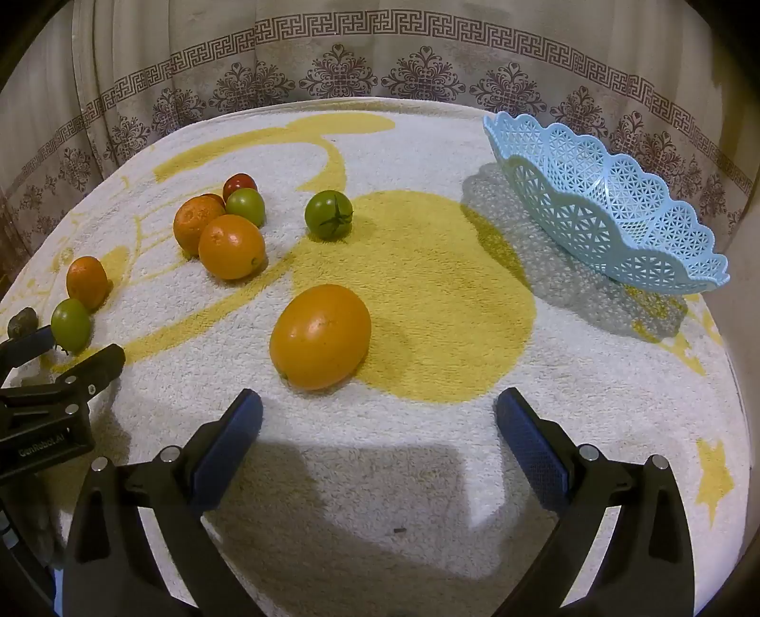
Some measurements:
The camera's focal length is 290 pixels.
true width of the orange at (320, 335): 4.0 centimetres
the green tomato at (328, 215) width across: 2.9 centimetres
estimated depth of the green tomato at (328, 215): 16.0 centimetres
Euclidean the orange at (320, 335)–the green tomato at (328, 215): 8.9 centimetres
